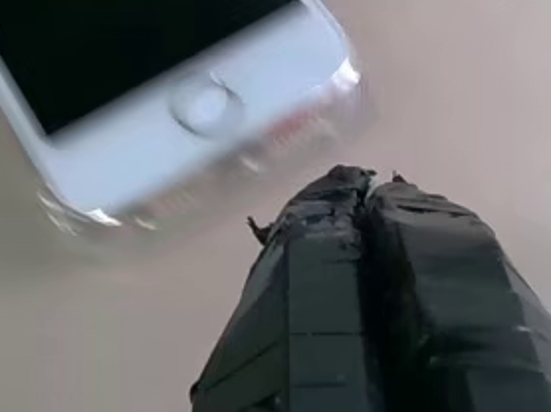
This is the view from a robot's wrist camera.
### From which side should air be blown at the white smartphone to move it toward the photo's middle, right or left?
left

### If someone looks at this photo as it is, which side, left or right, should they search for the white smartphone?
left

